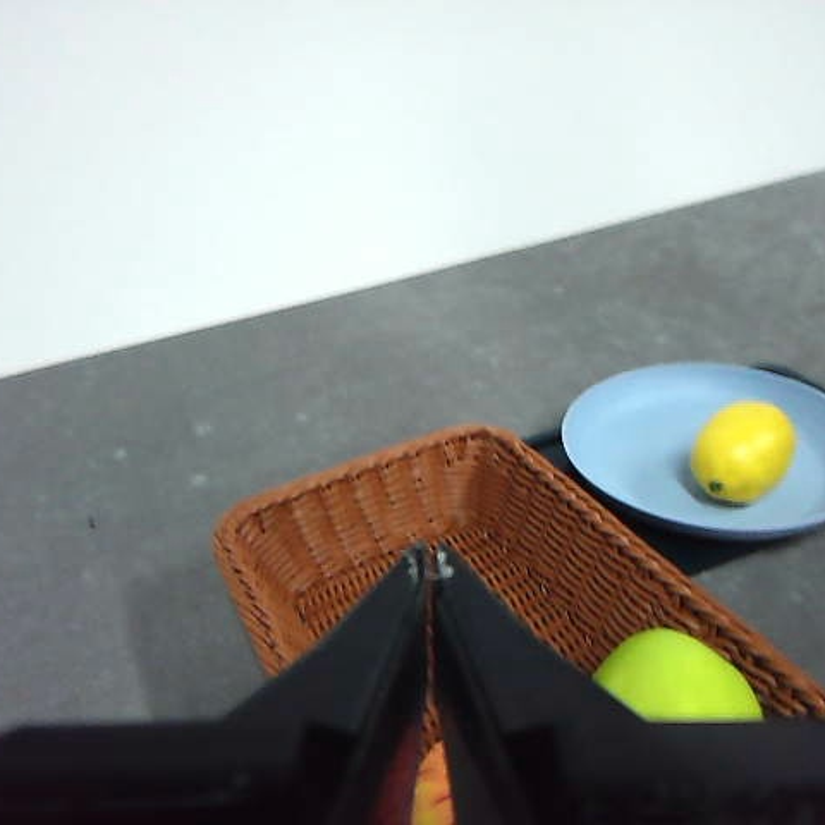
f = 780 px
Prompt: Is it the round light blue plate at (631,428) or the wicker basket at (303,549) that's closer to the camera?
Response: the wicker basket

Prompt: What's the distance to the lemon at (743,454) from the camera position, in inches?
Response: 18.9 inches

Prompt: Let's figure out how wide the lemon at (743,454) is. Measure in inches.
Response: 2.9 inches

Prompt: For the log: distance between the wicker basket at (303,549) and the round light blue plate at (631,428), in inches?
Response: 10.2 inches

